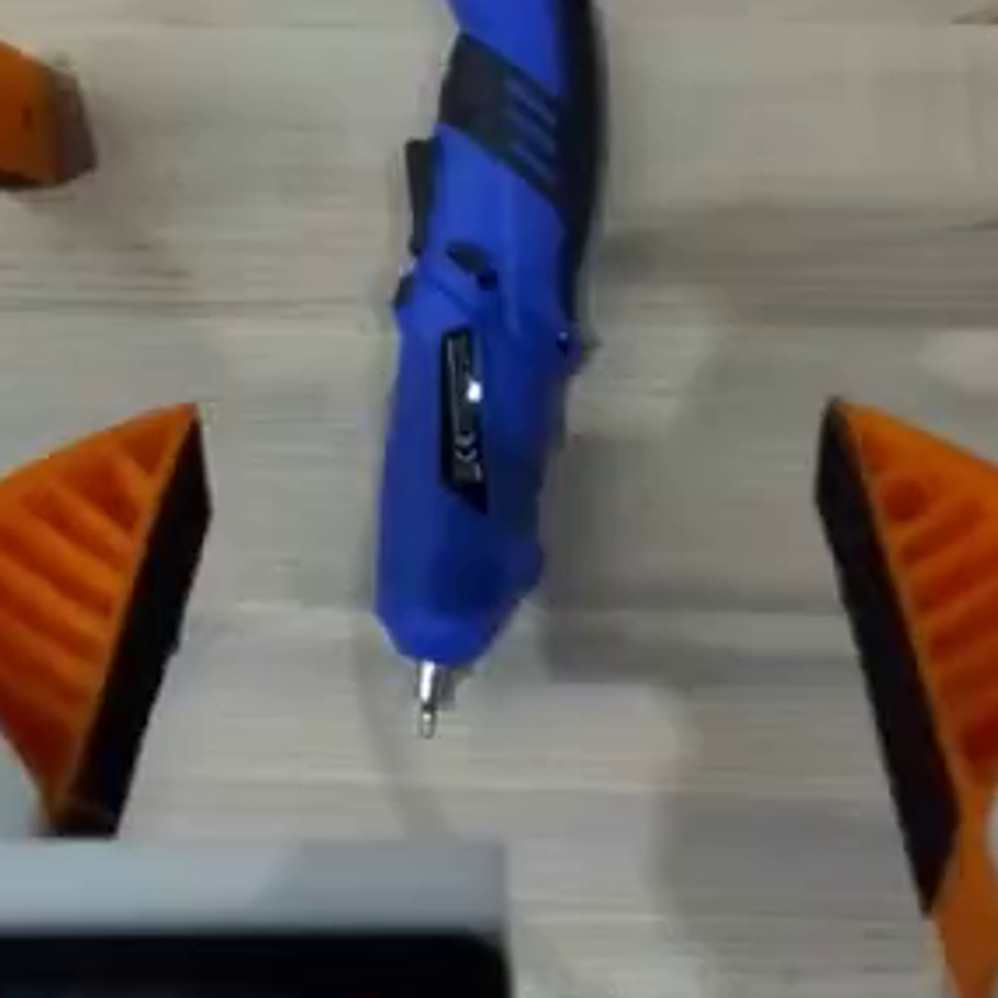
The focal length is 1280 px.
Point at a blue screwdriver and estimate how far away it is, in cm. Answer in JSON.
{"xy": [506, 173], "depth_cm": 35.6}
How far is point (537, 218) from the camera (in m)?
0.357
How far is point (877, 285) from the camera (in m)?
0.389
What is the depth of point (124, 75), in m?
0.400
